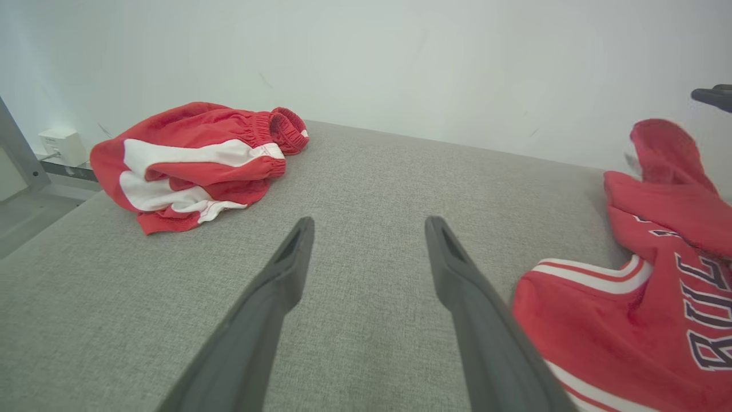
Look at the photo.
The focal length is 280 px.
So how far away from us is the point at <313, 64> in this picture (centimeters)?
The camera is 54.7 centimeters from the point at <313, 64>.
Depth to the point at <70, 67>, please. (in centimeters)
Somewhere near 59.3 centimeters.
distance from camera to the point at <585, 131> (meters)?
Somewhere near 0.558 meters.
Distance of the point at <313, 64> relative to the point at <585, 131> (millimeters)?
~576 millimeters
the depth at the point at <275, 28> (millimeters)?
I'd estimate 520 millimeters.
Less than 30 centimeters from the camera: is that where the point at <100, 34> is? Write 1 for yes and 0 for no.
0
